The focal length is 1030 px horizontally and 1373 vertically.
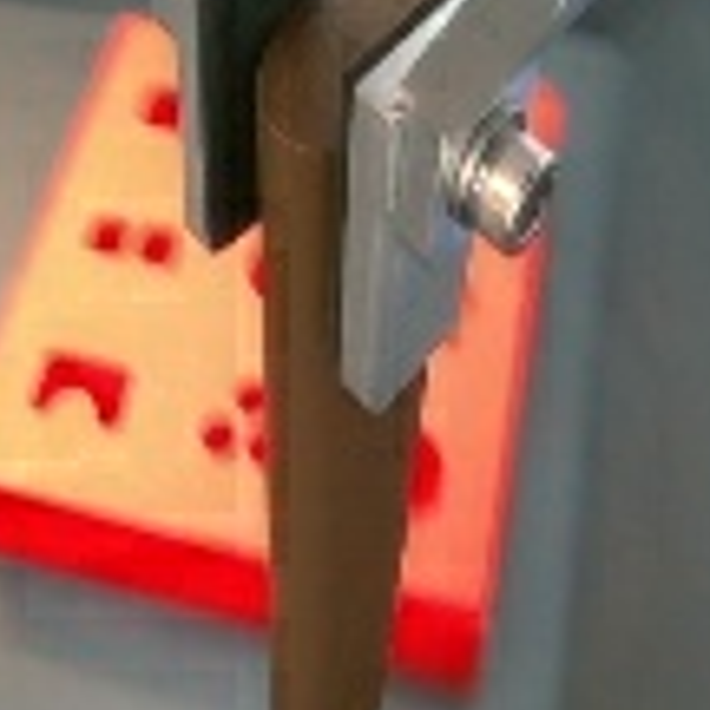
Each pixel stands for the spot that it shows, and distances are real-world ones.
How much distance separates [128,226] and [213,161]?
0.355m

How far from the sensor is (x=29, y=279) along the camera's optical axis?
1.533 feet

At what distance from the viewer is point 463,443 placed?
1.393 ft

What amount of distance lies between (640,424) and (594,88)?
195 millimetres

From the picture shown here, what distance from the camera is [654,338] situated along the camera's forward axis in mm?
479

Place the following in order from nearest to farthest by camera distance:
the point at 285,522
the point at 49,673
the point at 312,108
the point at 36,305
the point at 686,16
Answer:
1. the point at 312,108
2. the point at 285,522
3. the point at 49,673
4. the point at 36,305
5. the point at 686,16

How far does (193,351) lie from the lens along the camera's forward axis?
447 millimetres

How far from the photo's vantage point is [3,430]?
427mm

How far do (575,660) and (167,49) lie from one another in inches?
12.18

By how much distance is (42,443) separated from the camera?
424mm

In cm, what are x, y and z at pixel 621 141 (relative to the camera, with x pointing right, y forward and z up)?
(14.3, 57.6, 8.6)

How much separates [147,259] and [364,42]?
360mm

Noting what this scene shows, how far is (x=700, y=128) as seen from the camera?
0.523m

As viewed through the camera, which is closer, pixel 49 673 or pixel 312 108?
pixel 312 108

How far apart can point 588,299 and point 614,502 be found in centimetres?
10.2

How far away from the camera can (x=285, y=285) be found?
5.70 inches

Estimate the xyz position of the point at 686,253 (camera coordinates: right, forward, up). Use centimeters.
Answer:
(15.1, 48.7, 3.4)

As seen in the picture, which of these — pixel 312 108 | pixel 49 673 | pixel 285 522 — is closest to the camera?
pixel 312 108

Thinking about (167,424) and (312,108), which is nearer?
(312,108)

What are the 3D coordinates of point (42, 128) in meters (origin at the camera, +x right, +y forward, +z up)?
(-0.180, 0.587, 0.098)

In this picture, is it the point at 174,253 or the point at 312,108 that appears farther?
the point at 174,253

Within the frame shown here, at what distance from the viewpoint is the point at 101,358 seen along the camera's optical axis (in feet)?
1.461

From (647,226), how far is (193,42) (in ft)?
1.383
